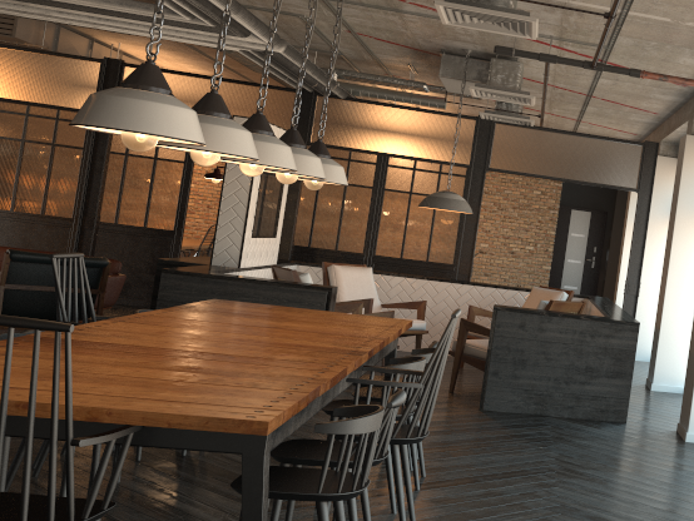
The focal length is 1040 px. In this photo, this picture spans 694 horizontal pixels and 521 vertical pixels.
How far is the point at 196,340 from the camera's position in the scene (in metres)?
5.04

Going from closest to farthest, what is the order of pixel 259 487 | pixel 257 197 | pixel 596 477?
pixel 259 487 < pixel 596 477 < pixel 257 197

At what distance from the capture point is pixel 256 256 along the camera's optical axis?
1047 centimetres

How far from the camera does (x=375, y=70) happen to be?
13013 mm

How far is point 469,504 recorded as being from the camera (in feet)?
18.4

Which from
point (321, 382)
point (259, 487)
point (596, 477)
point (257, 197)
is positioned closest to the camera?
point (259, 487)

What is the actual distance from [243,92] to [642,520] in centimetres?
872

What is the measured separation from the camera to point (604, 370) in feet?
27.5

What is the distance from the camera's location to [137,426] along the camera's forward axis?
3530 millimetres

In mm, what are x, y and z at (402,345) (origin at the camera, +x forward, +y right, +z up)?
(12084, 582, -924)

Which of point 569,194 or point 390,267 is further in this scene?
point 569,194

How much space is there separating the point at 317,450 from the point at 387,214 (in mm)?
9495

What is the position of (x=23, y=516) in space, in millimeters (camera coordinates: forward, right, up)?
(3292, -769, -664)

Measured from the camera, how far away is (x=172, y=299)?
8863 mm

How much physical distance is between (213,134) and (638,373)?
8.55m

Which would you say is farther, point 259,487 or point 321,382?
point 321,382

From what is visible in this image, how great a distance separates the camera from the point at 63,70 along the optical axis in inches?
525

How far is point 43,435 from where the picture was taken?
3.63 m

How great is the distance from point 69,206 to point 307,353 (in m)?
10.0

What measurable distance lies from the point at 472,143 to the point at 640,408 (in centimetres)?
454

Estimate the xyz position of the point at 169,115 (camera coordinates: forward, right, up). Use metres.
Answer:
(3.59, -0.49, 0.44)

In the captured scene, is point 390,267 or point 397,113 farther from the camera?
point 390,267

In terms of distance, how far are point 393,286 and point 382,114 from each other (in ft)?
6.88
